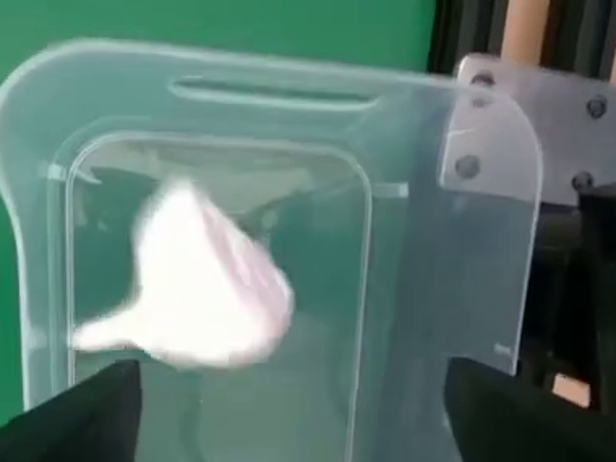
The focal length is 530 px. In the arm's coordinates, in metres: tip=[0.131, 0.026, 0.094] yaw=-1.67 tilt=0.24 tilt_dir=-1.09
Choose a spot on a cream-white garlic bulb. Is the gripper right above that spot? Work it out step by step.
Cream-white garlic bulb: pixel (206, 284)
Where the gripper would land: (249, 308)
Offset right in the image ≈ -0.013 m
Offset up in the image ≈ 0.008 m
Image right, in the arm's axes = (cos(yaw), sin(yaw)) = (cos(-1.67), sin(-1.67)) = (-0.099, -0.995)
Image up, in the arm's axes = (-sin(yaw), cos(yaw)) = (0.995, -0.099)
Move = offset right × image right + offset up × image up = -0.013 × (-0.099, -0.995) + 0.008 × (0.995, -0.099) = (0.009, 0.012) m
New position = tip + move = (0.131, 0.026) + (0.009, 0.012) = (0.140, 0.038) m
Length of the move = √(0.009² + 0.012²) = 0.015 m
Lined up (within 0.02 m)? 0.015 < 0.02, so yes
